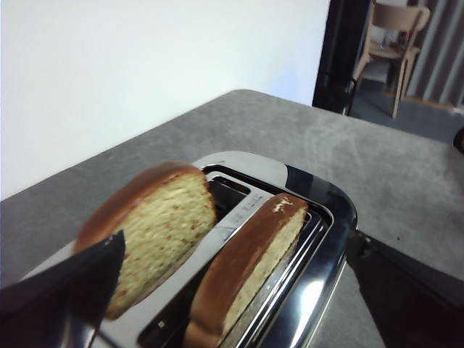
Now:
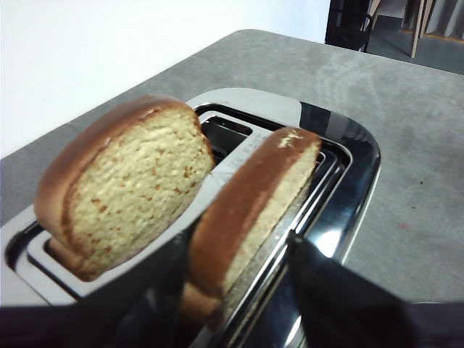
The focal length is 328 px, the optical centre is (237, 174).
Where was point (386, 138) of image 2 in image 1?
[367, 195]
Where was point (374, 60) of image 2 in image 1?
[356, 123]
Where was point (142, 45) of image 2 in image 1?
[147, 100]
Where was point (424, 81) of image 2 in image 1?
[401, 145]
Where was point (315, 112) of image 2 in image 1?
[300, 176]
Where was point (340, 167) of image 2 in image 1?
[324, 225]
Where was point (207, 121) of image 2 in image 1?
[212, 180]
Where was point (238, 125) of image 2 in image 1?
[239, 185]
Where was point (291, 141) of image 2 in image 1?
[283, 206]
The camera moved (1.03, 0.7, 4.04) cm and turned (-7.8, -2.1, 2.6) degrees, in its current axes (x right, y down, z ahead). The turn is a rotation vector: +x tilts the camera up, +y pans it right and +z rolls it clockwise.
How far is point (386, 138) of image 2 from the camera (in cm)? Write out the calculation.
Match in image 1: (367, 195)
Lens distortion: small
Without the rotation = (367, 195) rotated by (7.8, 2.1, -2.6) degrees = (381, 144)
Shift in y = 144 - 138 = 6 px, too small to triangulate
Estimated depth ≈ 51.6 cm
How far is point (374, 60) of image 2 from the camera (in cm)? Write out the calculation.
Match in image 1: (356, 123)
Lens distortion: small
Without the rotation = (356, 123) rotated by (7.8, 2.1, -2.6) degrees = (370, 69)
Shift in y = 69 - 60 = 9 px, too small to triangulate
Estimated depth ≈ 72.3 cm
